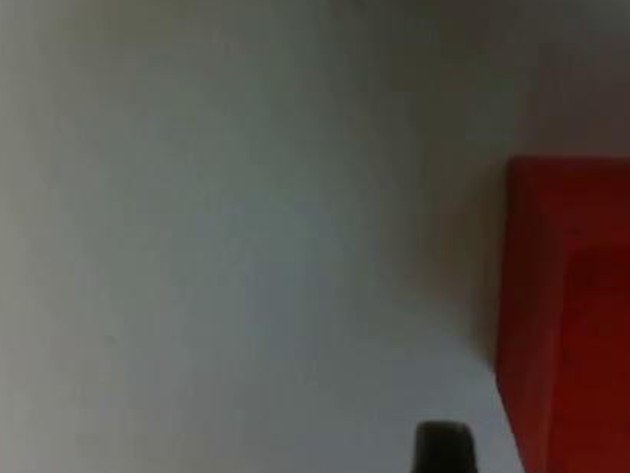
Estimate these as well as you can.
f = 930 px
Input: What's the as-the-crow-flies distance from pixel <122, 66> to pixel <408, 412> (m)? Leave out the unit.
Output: 0.091
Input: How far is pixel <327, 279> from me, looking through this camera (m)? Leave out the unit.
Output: 0.189
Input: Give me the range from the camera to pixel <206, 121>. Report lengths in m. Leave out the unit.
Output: 0.180
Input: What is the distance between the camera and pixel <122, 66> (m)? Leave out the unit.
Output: 0.178
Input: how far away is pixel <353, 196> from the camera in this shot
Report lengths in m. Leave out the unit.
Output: 0.183
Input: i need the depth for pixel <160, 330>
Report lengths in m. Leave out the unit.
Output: 0.194
